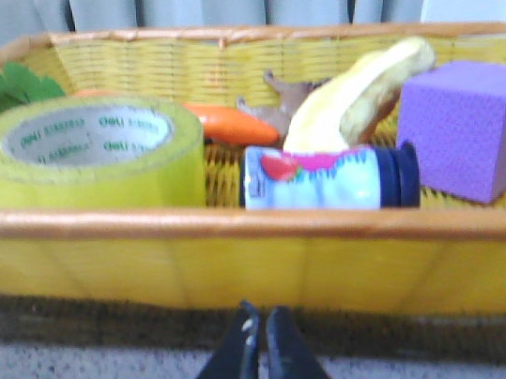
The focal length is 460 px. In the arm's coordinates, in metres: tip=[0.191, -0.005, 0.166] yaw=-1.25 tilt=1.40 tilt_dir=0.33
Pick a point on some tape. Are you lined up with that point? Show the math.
Tape: at (85, 155)
Spot straight below the gripper: below the image
Gap right in the image ≈ -0.101 m
Gap up in the image ≈ 0.174 m
Image right, in the arm's axes = (cos(yaw), sin(yaw)) = (cos(-1.25), sin(-1.25)) = (0.315, -0.949)
Image up, in the arm's axes = (-sin(yaw), cos(yaw)) = (0.949, 0.315)
Move = gap right * image right + gap up * image up = -0.101 * (0.315, -0.949) + 0.174 * (0.949, 0.315) = (0.133, 0.151) m
Goal = tip + move = (0.191, -0.005) + (0.133, 0.151) = (0.324, 0.146) m
Length of the move = sqrt(0.133^2 + 0.151^2) = 0.201 m
Lined up (within 0.02 m)? 0.201 >= 0.02, so no
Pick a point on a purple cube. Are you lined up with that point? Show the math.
Purple cube: at (469, 127)
Spot straight below the gripper: below the image
Gap right in the image ≈ 0.117 m
Gap up in the image ≈ 0.154 m
Image right, in the arm's axes = (cos(yaw), sin(yaw)) = (cos(-1.25), sin(-1.25)) = (0.315, -0.949)
Image up, in the arm's axes = (-sin(yaw), cos(yaw)) = (0.949, 0.315)
Move = gap right * image right + gap up * image up = 0.117 * (0.315, -0.949) + 0.154 * (0.949, 0.315) = (0.183, -0.063) m
Goal = tip + move = (0.191, -0.005) + (0.183, -0.063) = (0.374, -0.068) m
Length of the move = sqrt(0.183^2 + (-0.063)^2) = 0.194 m
Lined up (within 0.02 m)? 0.194 >= 0.02, so no
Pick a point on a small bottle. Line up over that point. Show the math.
Small bottle: at (329, 179)
Spot straight below the gripper: below the image
Gap right in the image ≈ 0.033 m
Gap up in the image ≈ 0.101 m
Image right, in the arm's axes = (cos(yaw), sin(yaw)) = (cos(-1.25), sin(-1.25)) = (0.315, -0.949)
Image up, in the arm's axes = (-sin(yaw), cos(yaw)) = (0.949, 0.315)
Move = gap right * image right + gap up * image up = 0.033 * (0.315, -0.949) + 0.101 * (0.949, 0.315) = (0.106, 0.000) m
Goal = tip + move = (0.191, -0.005) + (0.106, 0.000) = (0.297, -0.005) m
Length of the move = sqrt(0.106^2 + 0.000^2) = 0.106 m
Lined up before the move (within 0.02 m)? 0.106 >= 0.02, so no
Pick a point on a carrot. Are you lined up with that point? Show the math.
Carrot: at (230, 125)
Spot straight below the gripper: below the image
Gap right in the image ≈ -0.016 m
Gap up in the image ≈ 0.213 m
Image right, in the arm's axes = (cos(yaw), sin(yaw)) = (cos(-1.25), sin(-1.25)) = (0.315, -0.949)
Image up, in the arm's axes = (-sin(yaw), cos(yaw)) = (0.949, 0.315)
Move = gap right * image right + gap up * image up = -0.016 * (0.315, -0.949) + 0.213 * (0.949, 0.315) = (0.197, 0.082) m
Goal = tip + move = (0.191, -0.005) + (0.197, 0.082) = (0.388, 0.077) m
Length of the move = sqrt(0.197^2 + 0.082^2) = 0.213 m
Lined up (within 0.02 m)? 0.213 >= 0.02, so no
